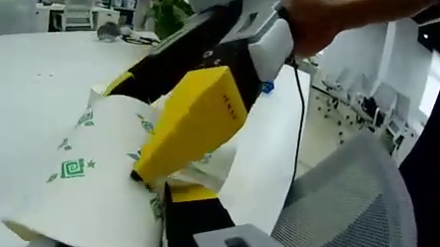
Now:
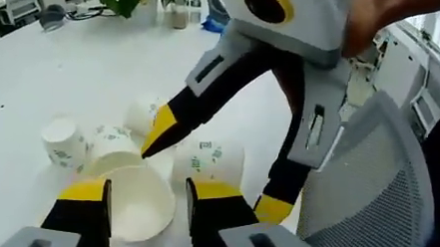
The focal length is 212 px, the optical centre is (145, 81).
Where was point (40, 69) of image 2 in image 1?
[90, 64]
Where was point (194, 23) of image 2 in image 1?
hidden
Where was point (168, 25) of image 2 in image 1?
hidden
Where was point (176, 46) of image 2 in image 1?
hidden
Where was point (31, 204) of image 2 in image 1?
[54, 140]
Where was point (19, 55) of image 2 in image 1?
[73, 49]
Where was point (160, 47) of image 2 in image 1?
hidden
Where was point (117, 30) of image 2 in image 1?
hidden
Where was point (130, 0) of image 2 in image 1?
hidden
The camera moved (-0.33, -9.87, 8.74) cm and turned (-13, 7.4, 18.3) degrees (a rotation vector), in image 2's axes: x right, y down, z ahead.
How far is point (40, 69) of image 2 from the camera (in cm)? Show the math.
In image 1: (90, 64)
Lens distortion: too large to triangulate
Depth by eye ≈ 55.5 cm
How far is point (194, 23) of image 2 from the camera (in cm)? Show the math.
In image 1: hidden, so can't triangulate
Depth by eye ≈ 81.1 cm
